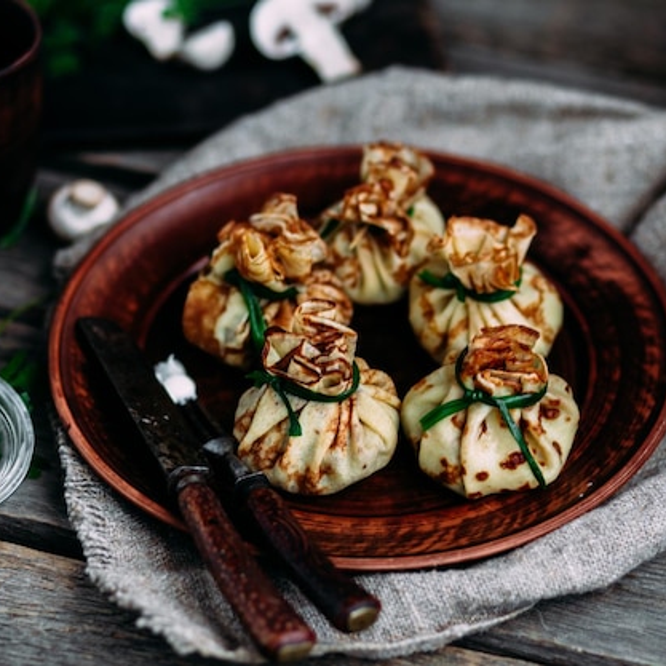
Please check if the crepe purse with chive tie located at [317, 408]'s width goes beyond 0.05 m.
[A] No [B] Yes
B
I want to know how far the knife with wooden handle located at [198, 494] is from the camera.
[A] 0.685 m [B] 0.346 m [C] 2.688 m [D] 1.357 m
A
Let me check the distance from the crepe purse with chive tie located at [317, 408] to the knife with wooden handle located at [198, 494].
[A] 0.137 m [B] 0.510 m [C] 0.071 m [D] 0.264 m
C
